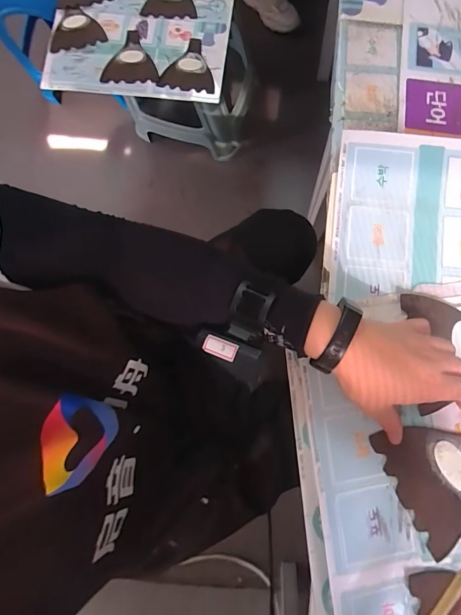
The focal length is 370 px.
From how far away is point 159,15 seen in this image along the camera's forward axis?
31.40 inches

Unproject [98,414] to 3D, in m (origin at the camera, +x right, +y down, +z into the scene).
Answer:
(-0.100, 0.079, 0.337)

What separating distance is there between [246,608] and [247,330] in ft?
3.207

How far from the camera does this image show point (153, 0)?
0.786 m

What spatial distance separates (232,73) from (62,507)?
4.306 feet

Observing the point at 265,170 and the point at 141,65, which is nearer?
the point at 141,65

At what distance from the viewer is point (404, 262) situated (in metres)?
0.392

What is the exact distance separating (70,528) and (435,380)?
1.010 feet

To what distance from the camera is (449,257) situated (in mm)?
386

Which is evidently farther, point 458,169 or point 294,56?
point 294,56

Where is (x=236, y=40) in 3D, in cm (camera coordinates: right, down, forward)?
(2.3, -89.2, 110.8)

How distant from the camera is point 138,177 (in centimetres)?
130.7

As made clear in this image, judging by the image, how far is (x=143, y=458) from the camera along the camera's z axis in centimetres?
40.4

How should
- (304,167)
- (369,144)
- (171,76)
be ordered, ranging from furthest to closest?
(304,167), (171,76), (369,144)

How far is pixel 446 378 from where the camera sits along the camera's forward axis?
1.071 feet

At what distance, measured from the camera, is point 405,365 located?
317 millimetres

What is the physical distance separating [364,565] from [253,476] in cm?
23.9

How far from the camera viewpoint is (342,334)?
1.030ft

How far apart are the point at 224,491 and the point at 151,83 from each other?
79.7 centimetres

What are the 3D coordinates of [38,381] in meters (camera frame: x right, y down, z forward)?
(-0.129, 0.046, 0.299)

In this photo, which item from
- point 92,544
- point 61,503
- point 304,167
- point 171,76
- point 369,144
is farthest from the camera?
point 304,167

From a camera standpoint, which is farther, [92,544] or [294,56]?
[294,56]

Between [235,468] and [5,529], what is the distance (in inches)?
14.50
